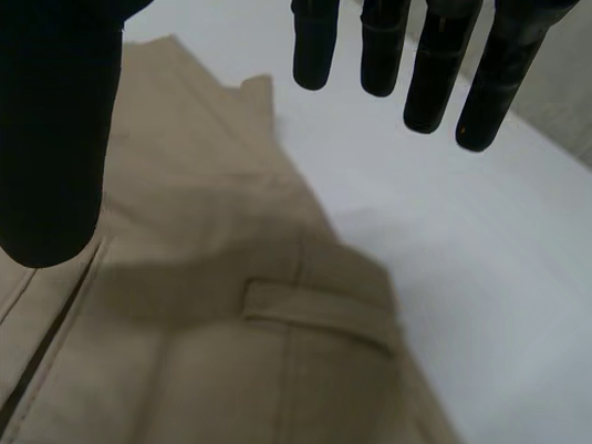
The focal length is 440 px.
Query: i need the depth for the cloth @ x=174, y=350
[a] 0.197m
[b] 0.766m
[c] 0.388m
[d] 0.100m
Result: [a]
Query: How far is the point at x=240, y=323 from me, looking through this camera?
[a] 0.213m
[b] 0.132m
Result: [a]
Query: Checking: how far is the point at x=232, y=327 from my camera right now?
[a] 0.211m
[b] 0.140m
[c] 0.317m
Result: [a]
Query: Depth to the point at x=241, y=398, please.
[a] 0.441m
[b] 0.188m
[c] 0.123m
[d] 0.288m
Result: [b]
Query: How far off is the point at x=475, y=40 from whoever took this picture?
[a] 0.309m
[b] 0.606m
Result: [b]
Query: What's the range from the camera to the point at x=553, y=136?
[a] 0.849m
[b] 0.537m
[c] 0.340m
Result: [b]
Query: Depth of the point at x=122, y=318 from the viewer?
[a] 0.107m
[b] 0.201m
[c] 0.381m
Result: [b]
